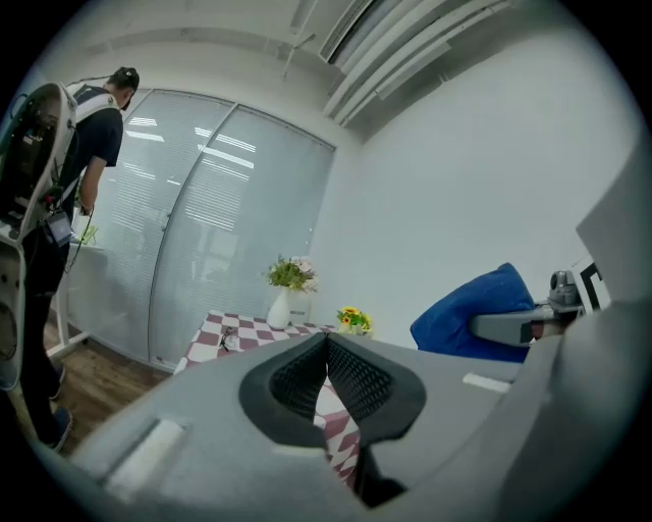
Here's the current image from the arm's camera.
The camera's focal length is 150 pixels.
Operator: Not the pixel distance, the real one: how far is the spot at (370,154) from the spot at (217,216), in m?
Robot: about 1.467 meters
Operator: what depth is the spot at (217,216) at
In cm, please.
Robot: about 93.0 centimeters
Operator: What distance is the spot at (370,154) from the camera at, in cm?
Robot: about 132.4 centimeters
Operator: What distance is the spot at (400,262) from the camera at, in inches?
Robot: about 29.6 inches
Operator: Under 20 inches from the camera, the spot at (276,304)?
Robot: no
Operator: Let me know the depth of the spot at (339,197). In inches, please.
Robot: about 54.1 inches
